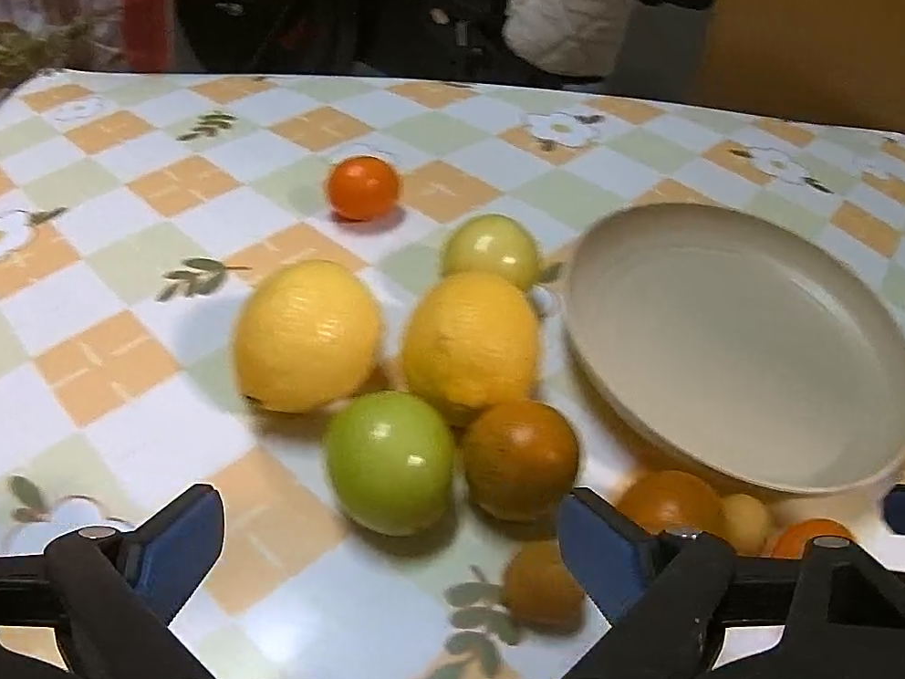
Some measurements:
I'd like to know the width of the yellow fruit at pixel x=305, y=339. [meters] 0.057
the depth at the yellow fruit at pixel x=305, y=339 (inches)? 9.7
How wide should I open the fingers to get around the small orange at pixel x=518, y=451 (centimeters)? 4.0
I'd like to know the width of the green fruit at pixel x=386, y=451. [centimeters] 4.2
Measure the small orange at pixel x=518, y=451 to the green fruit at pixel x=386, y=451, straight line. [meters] 0.044
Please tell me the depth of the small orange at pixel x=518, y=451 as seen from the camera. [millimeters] 221
